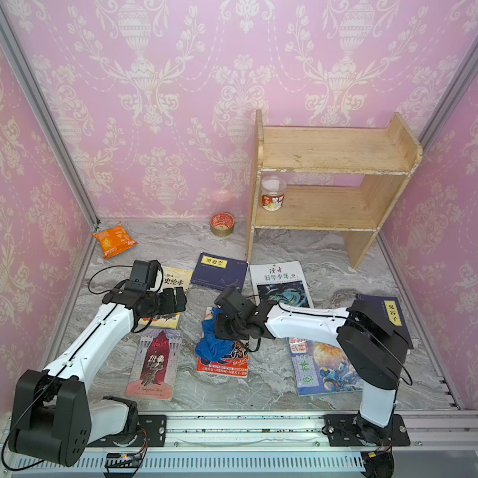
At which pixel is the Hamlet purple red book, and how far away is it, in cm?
(153, 371), 83.7 cm
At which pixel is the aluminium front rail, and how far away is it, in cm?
(246, 446), 72.9 cm
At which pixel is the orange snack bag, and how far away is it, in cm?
(114, 241), 111.2 cm
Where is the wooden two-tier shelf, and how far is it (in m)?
(384, 157), 0.788 m
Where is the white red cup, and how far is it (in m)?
(273, 188), 0.945 m
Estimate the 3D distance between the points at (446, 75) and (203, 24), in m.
0.693
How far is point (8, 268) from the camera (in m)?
0.780
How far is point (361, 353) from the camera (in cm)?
47.3
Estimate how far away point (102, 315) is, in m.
0.552
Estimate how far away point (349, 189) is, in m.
1.040
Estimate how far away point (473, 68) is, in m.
0.790
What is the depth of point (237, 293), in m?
0.718
